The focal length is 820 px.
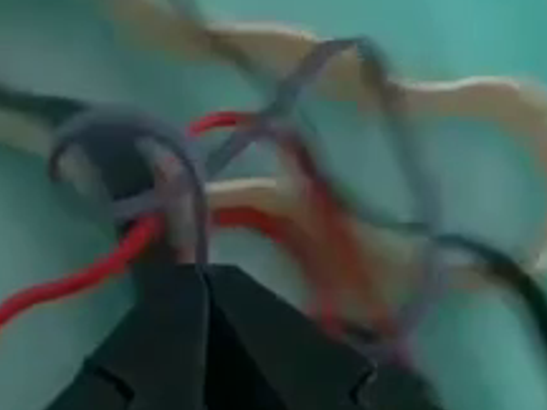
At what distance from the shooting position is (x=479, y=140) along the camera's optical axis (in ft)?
0.618

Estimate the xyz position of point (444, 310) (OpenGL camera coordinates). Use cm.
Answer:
(3.2, -2.0, -17.1)

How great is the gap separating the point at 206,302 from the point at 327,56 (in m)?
0.093

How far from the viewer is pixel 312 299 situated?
159mm

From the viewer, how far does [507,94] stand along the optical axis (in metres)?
0.181

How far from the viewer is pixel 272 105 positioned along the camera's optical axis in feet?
0.549

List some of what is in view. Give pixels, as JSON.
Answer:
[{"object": "grey rubber band", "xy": [140, 153]}]

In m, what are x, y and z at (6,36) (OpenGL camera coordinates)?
(-0.052, 0.033, -0.155)

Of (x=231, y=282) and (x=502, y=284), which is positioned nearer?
(x=231, y=282)

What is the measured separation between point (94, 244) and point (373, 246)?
0.053 m

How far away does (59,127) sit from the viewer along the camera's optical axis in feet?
0.468

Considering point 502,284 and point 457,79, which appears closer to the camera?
point 502,284

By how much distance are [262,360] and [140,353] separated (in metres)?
0.011

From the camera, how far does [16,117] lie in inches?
5.54

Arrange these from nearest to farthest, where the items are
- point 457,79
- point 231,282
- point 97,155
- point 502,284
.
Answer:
point 231,282, point 97,155, point 502,284, point 457,79

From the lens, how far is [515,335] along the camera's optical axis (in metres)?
0.175

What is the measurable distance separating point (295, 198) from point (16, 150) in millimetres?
53

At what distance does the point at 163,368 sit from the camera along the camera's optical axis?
0.247 feet
